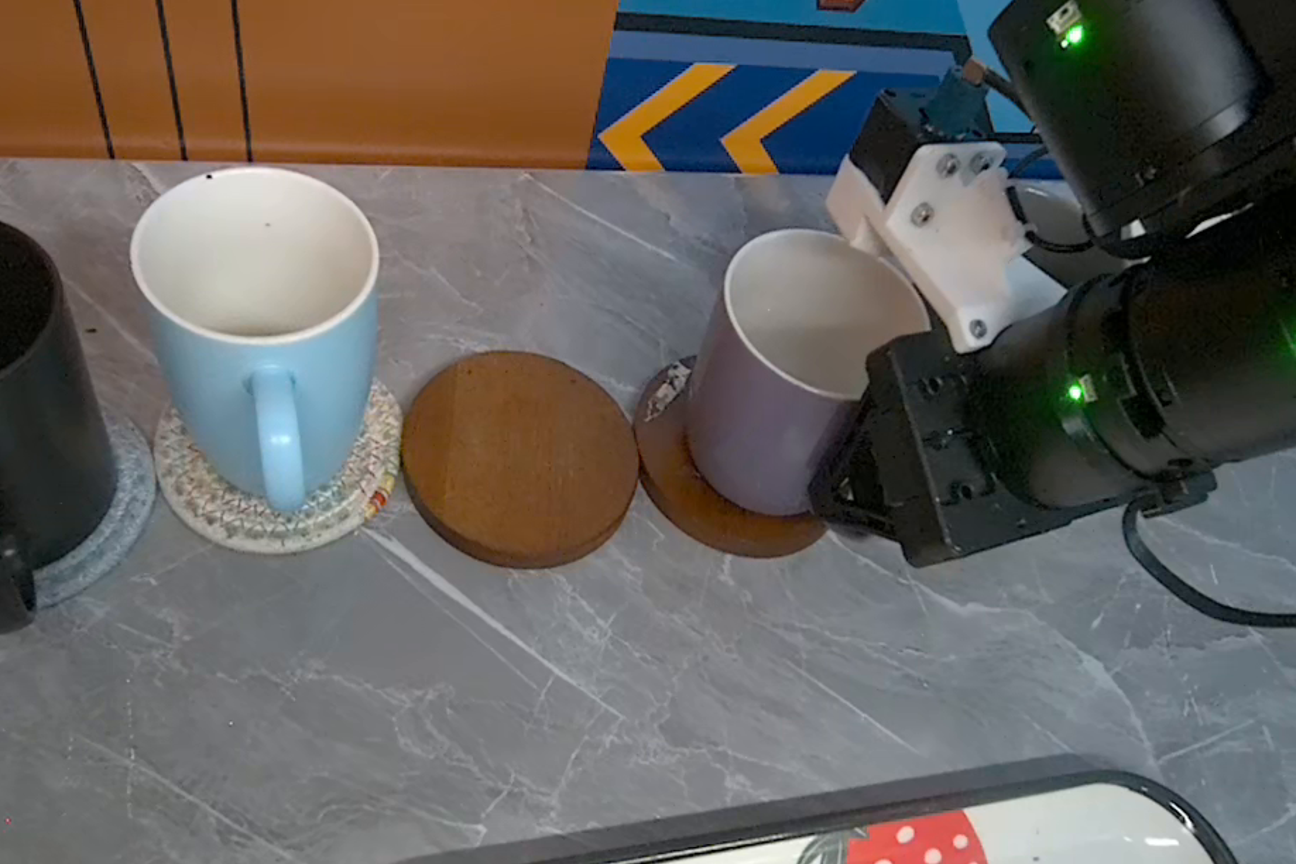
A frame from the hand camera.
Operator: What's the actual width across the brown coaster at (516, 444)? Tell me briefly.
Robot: The brown coaster at (516, 444): about 0.106 meters.
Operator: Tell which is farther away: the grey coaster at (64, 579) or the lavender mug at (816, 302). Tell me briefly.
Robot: The lavender mug sits farther back.
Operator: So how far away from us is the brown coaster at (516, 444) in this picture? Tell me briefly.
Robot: Estimated at 0.435 meters.
